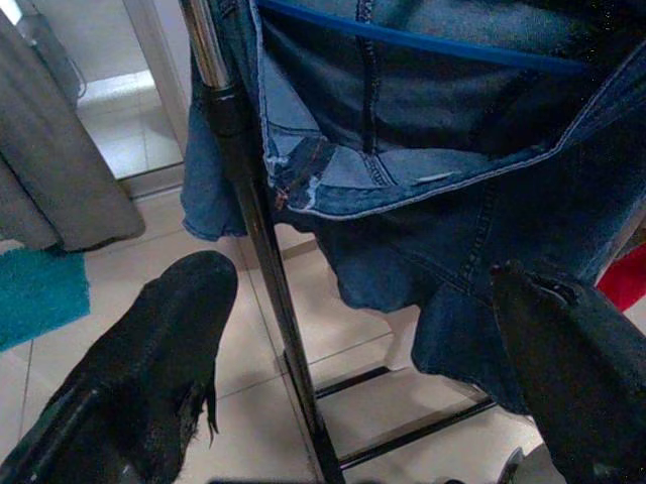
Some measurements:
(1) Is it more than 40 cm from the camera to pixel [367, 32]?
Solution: Nope
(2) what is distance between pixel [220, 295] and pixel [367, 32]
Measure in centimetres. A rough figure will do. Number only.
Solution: 22
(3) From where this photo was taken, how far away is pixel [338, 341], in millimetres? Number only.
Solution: 944
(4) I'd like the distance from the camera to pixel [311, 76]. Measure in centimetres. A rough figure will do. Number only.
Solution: 31
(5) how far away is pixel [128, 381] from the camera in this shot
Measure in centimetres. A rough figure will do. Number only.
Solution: 6
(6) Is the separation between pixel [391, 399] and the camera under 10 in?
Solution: Nope
